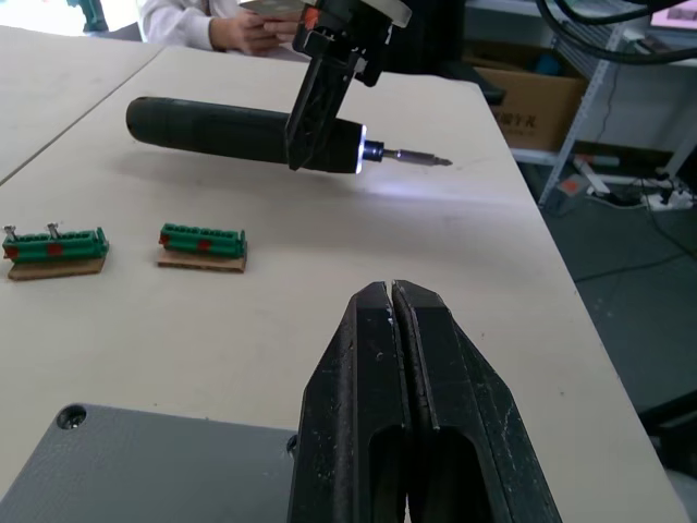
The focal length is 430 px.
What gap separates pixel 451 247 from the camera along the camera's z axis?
0.30 metres

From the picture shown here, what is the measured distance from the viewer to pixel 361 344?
0.07m

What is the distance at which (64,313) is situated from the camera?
0.714ft

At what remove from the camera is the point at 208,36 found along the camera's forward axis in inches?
32.19

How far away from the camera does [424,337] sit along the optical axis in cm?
7.1

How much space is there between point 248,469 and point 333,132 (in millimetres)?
234

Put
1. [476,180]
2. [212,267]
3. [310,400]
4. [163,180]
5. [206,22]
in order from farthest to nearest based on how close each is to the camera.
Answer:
[206,22]
[476,180]
[163,180]
[212,267]
[310,400]

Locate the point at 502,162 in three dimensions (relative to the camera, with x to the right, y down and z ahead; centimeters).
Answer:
(14.2, -9.2, 40.0)

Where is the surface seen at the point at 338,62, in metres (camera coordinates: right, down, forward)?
(-0.007, -0.124, 0.267)

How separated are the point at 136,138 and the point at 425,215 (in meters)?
0.23

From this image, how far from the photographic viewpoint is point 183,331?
217mm

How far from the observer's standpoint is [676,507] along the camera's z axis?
0.592ft

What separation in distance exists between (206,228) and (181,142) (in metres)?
0.10

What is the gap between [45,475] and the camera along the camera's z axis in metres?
0.11

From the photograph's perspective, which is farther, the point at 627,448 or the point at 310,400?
the point at 627,448

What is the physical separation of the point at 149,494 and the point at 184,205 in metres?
0.22

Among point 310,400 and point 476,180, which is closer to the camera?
point 310,400
